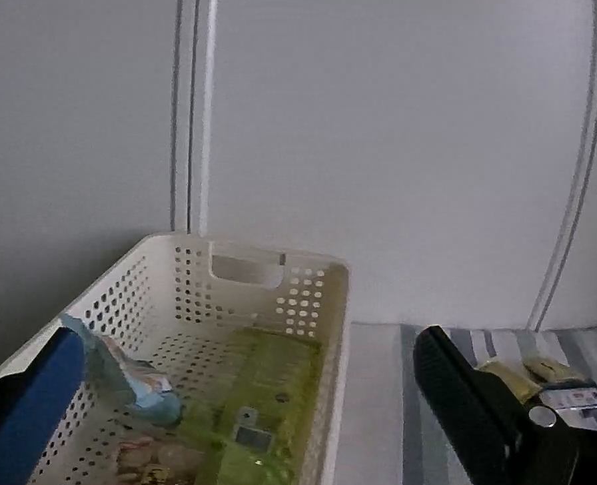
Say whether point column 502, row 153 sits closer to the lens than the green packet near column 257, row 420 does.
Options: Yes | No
No
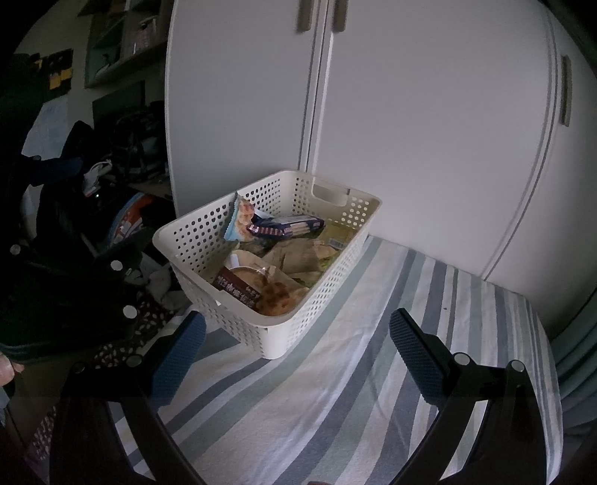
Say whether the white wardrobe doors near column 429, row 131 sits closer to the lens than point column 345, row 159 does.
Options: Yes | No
Yes
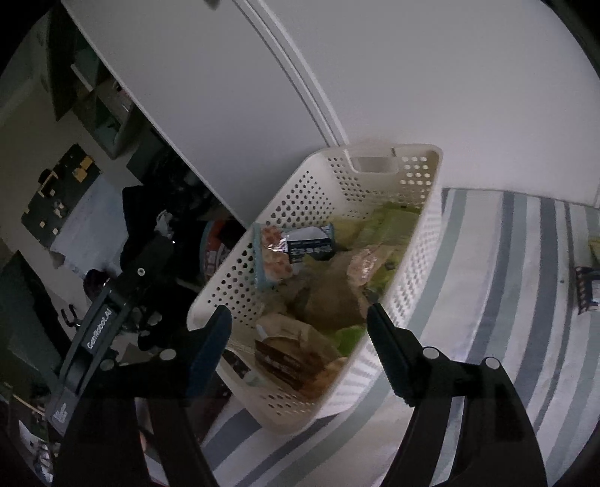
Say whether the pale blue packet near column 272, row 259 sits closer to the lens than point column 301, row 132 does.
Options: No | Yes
Yes
